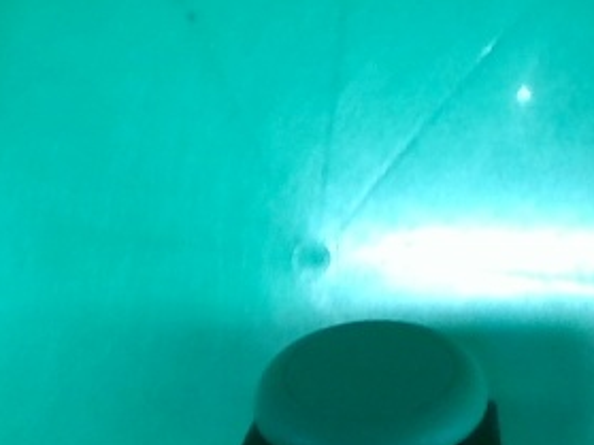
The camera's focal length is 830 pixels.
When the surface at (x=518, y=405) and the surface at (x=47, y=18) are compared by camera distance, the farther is the surface at (x=47, y=18).
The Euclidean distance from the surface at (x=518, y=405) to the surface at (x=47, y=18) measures 154 mm.
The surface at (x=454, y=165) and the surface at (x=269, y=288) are 53 mm apart.
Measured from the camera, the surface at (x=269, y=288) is 202 mm away.
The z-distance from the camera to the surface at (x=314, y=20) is 207 mm.
